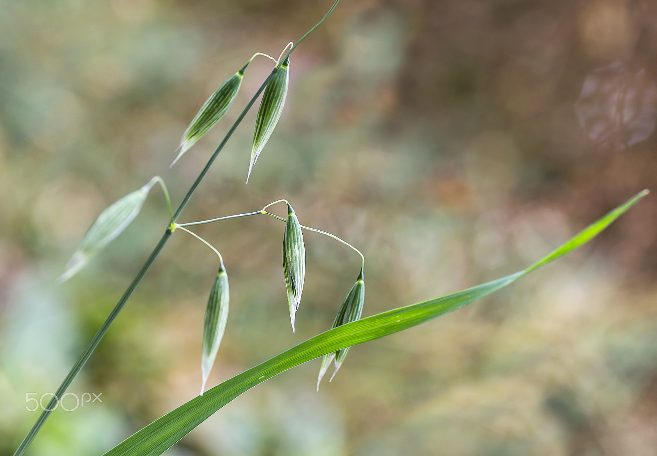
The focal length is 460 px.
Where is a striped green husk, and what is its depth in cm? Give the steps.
Position in the image: (214, 322)
Edge pixels: (202, 394), (222, 261)
Apparent span = √((222 - 202)² + (394 - 261)²) = 134 px
Physical span ≈ 2.7 cm
Depth = focal length × physical span / apparent span = 460 × 2.7 / 134 = 9.3 cm
